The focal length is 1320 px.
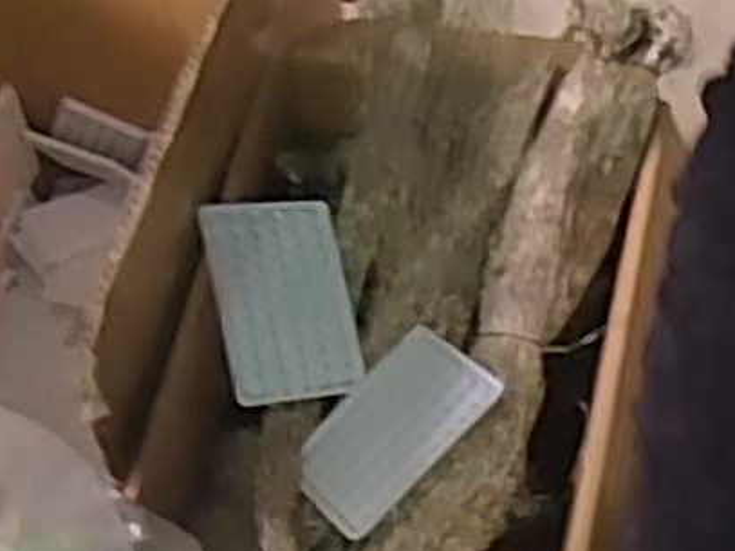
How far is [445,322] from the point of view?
2.826 feet

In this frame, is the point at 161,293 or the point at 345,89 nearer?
the point at 161,293

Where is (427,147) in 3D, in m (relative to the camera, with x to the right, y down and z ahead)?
(0.039, -0.082, 0.868)

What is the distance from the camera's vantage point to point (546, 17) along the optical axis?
157.0cm

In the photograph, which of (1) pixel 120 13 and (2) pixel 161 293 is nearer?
(2) pixel 161 293

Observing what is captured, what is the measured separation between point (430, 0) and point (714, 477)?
2.103 feet

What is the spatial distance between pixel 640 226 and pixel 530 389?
0.416ft

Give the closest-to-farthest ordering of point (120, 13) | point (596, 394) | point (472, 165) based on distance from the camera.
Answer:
1. point (596, 394)
2. point (472, 165)
3. point (120, 13)

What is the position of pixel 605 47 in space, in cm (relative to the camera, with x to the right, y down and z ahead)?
(15.1, -14.3, 85.6)

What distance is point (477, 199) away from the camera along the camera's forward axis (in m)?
0.880

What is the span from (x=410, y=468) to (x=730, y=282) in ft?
1.608

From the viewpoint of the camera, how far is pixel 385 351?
2.909 ft

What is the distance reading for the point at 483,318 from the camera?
83.7 centimetres

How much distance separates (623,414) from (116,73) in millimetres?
702

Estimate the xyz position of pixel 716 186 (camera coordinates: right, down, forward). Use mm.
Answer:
(90, -23, 346)

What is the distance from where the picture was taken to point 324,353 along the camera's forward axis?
2.785 feet

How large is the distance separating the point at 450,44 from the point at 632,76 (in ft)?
0.438

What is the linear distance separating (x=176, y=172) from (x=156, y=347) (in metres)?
0.108

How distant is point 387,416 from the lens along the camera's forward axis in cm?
83.0

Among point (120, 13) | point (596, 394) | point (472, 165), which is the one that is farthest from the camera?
point (120, 13)

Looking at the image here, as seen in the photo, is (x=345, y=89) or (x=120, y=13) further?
(x=120, y=13)

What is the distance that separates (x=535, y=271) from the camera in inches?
32.62

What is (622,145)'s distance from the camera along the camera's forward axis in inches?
33.12
